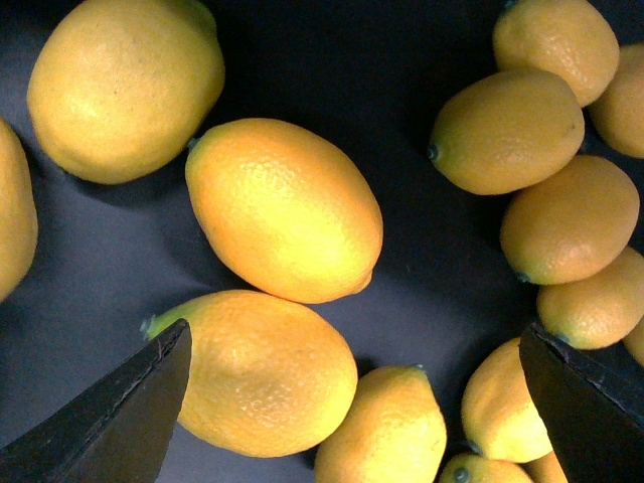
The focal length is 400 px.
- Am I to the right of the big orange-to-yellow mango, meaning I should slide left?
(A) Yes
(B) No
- (A)
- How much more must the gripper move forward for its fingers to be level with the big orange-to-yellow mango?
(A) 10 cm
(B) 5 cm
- (B)
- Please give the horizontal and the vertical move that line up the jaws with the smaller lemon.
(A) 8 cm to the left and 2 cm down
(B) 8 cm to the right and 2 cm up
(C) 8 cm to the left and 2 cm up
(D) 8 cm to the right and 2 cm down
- (B)
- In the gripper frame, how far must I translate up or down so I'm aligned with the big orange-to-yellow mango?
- 1 cm up
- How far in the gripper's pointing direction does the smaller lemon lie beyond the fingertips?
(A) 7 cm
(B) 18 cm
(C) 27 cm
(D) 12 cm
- (D)
